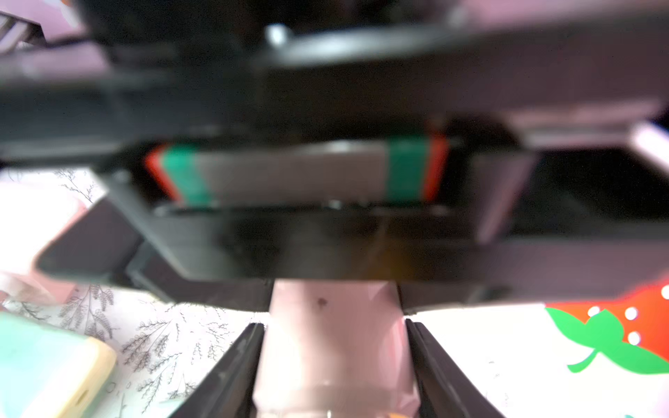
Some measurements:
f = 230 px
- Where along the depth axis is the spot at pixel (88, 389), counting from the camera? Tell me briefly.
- Approximately 15.0cm.
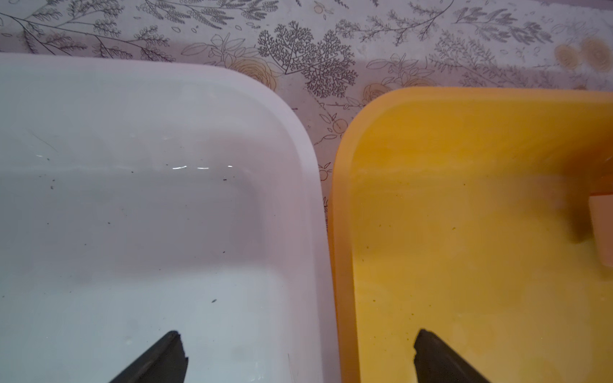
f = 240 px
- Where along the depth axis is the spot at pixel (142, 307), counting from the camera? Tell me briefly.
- Approximately 14.5cm.
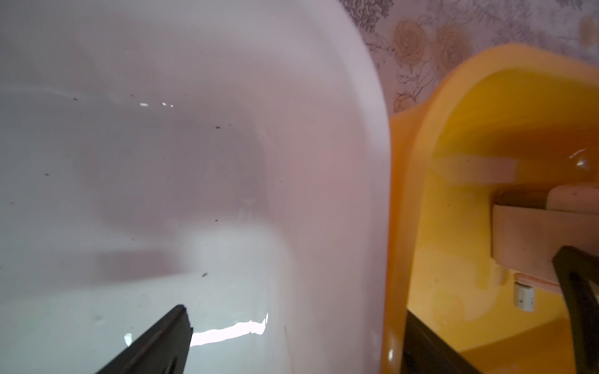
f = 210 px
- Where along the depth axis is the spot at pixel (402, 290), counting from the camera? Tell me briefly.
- Approximately 6.7cm.
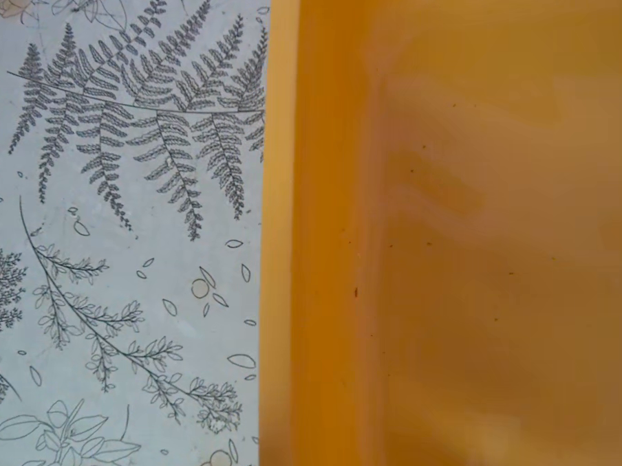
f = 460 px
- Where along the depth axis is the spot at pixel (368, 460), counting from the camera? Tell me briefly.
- Approximately 15.6cm.
